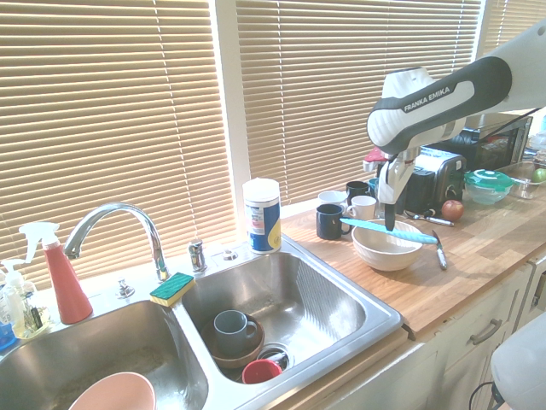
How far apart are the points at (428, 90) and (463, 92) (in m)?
0.05
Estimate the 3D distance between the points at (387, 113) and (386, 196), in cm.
19.7
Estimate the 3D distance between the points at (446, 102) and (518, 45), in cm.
9.7
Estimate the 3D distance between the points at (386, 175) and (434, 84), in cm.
22.6
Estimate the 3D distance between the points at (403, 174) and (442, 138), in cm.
14.5
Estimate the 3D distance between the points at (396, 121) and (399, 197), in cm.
32.9
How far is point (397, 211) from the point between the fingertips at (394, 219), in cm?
4.0
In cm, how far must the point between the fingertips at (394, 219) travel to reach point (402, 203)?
4.8
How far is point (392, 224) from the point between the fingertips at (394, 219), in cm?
5.5
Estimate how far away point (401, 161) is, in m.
0.71
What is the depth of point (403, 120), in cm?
54.5
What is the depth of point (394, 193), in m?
0.70
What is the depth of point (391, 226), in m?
0.79
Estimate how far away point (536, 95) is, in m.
0.41
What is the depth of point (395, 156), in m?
0.70
